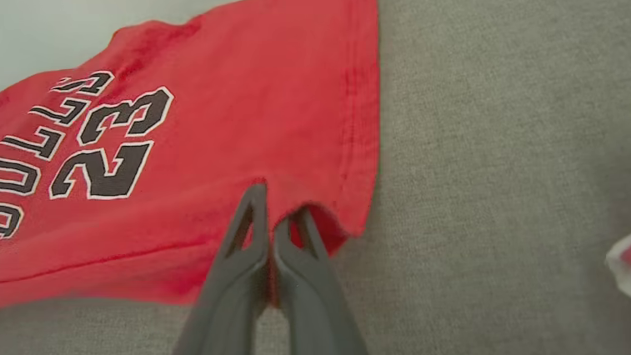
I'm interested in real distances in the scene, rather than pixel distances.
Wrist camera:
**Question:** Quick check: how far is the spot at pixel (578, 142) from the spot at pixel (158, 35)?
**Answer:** 29.8 centimetres.

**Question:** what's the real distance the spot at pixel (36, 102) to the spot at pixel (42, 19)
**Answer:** 21.3 centimetres.

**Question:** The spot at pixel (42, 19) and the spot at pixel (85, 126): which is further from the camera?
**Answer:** The spot at pixel (42, 19).

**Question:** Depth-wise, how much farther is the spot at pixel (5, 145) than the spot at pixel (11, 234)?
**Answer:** 4.3 centimetres.

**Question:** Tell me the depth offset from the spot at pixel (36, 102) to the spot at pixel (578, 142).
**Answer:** -15.8 centimetres.

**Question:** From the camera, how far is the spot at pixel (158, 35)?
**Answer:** 32.3 centimetres.

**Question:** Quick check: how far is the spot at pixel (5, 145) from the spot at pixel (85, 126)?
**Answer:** 6.7 centimetres.

